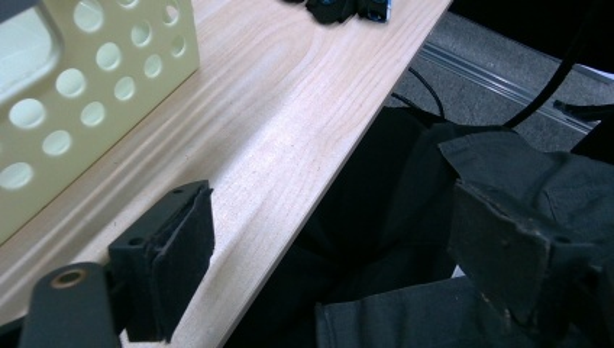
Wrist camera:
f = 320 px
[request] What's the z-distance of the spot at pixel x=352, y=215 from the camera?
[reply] ~10.7 in
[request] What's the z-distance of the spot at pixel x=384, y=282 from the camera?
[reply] ~9.0 in
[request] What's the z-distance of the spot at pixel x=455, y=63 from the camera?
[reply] ~42.5 in
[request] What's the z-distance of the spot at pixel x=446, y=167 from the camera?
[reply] ~10.4 in
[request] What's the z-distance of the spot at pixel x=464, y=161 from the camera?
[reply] ~10.2 in
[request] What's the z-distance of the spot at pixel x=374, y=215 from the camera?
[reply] ~10.5 in
